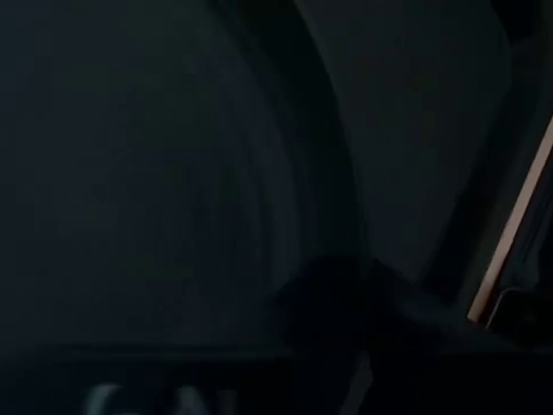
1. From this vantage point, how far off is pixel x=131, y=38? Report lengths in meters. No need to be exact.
0.15 m
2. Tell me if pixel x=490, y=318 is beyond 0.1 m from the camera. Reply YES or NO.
YES
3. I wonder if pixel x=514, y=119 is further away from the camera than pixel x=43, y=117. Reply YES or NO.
YES
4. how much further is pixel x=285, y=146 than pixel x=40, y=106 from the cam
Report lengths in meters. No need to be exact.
0.03 m
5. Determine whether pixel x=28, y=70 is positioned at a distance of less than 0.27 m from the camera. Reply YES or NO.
YES
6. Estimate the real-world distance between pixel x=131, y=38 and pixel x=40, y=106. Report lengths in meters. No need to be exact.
0.04 m
